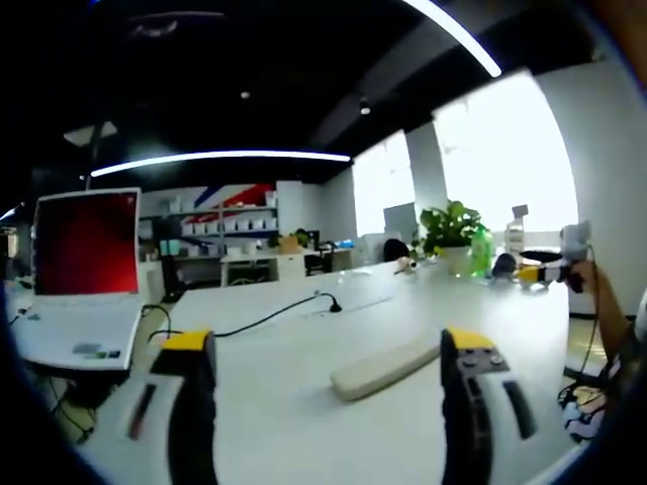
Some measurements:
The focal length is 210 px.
the potted plant @ column 453, row 229 depth value: 87 cm
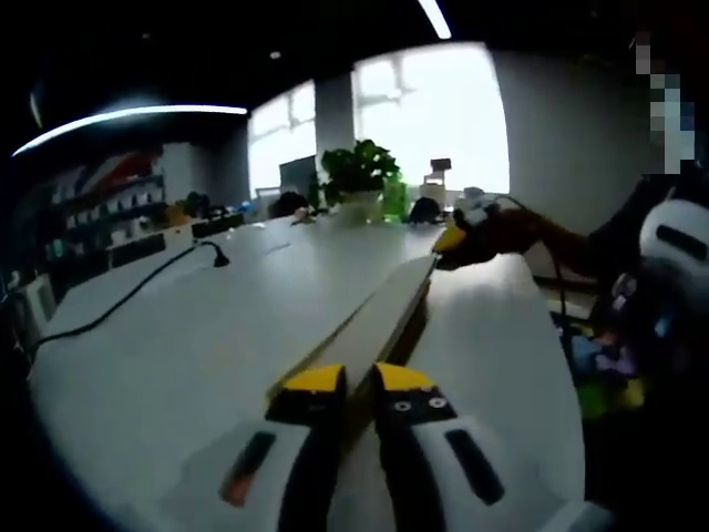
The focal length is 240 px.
the surface at column 260, row 149 depth value: 352 cm
